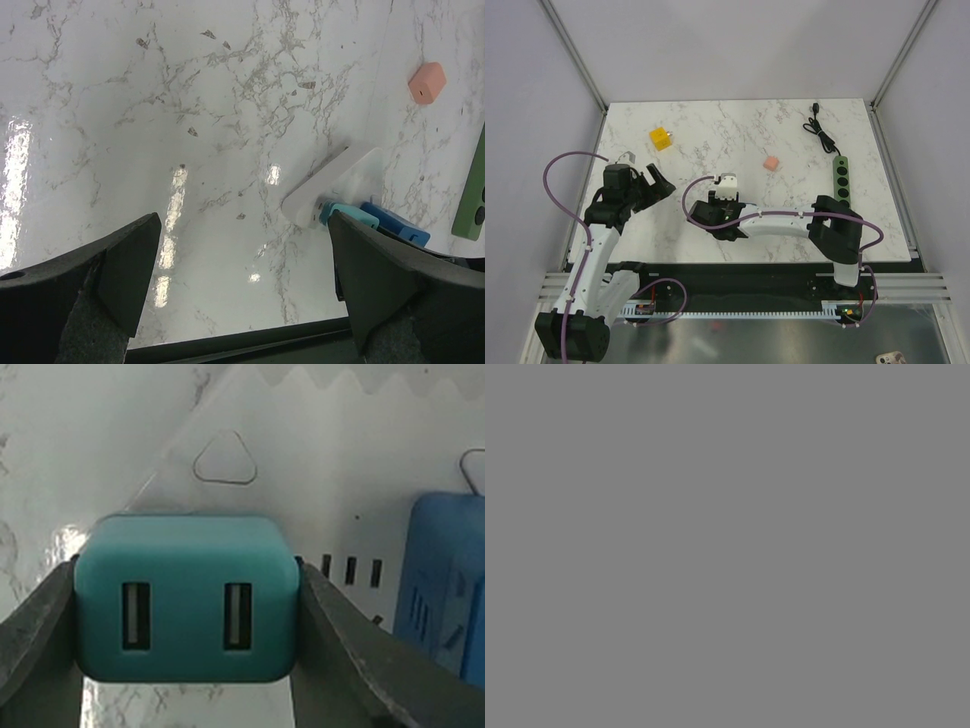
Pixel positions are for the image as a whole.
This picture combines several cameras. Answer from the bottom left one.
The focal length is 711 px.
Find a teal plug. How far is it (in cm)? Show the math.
Location: (185, 615)
Endpoints: (75, 599), (297, 599)
Span in the image = 297 − 75 = 222 px
Real span ≈ 4.0 cm
Depth = focal length × real span / span in the image = 711 × 4.0 / 222 = 12.8 cm
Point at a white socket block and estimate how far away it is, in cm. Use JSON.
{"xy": [348, 390], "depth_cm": 16.7}
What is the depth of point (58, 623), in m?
0.11
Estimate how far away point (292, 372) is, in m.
0.17
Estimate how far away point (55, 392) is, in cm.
22.1
